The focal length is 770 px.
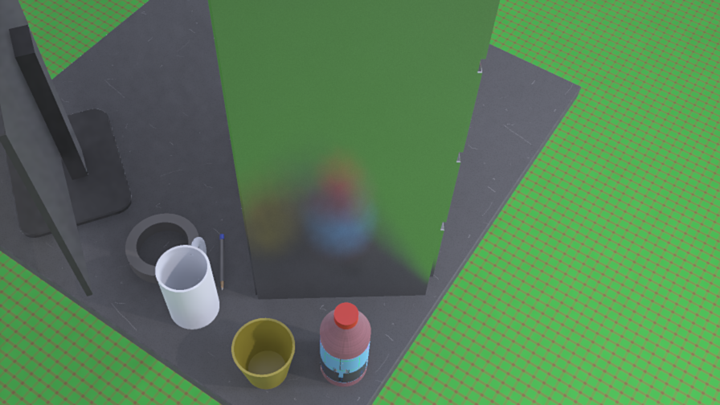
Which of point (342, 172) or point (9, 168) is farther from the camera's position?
point (9, 168)

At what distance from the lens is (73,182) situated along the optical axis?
1208mm

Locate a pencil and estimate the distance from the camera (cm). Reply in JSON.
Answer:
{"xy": [222, 260], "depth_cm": 114.3}

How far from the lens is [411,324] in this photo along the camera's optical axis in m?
1.10

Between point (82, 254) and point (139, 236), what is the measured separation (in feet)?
0.34

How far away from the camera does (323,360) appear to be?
3.317 ft

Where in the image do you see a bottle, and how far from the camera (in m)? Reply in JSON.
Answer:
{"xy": [344, 345], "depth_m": 0.950}

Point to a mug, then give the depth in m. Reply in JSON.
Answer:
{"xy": [186, 275], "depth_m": 1.093}

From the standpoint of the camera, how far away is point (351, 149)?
32.84 inches

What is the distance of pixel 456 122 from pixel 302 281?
382mm

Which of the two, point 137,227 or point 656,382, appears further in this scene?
point 656,382

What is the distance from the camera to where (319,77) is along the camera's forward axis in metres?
0.74

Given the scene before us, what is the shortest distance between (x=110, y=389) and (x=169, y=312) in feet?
2.60

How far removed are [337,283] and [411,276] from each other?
10.5 cm

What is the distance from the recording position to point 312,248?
39.55 inches

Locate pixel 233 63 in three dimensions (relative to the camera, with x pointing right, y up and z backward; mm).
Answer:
(-118, 129, -717)

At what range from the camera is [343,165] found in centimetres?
85.6

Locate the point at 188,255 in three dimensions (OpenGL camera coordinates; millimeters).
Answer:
(-234, -72, -1049)

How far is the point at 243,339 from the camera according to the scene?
102.0 cm

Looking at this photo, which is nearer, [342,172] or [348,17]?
[348,17]
